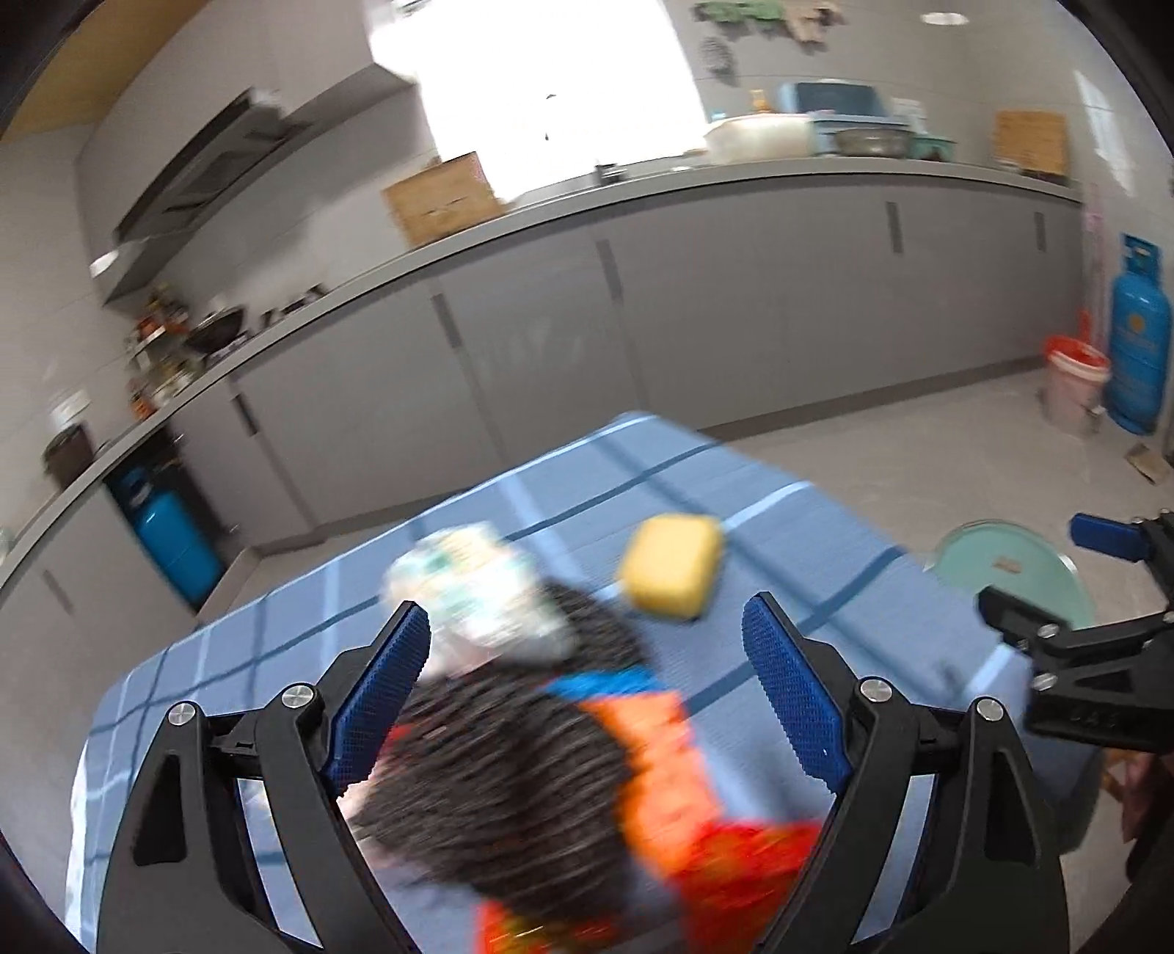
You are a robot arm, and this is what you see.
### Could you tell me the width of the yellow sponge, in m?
Around 0.062 m across.

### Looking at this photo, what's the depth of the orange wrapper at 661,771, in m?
I'd estimate 0.158 m.

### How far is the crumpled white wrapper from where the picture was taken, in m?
It's 0.228 m away.

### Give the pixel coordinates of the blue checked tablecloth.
771,529

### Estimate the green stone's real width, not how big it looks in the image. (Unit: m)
There isn't a green stone in this view.

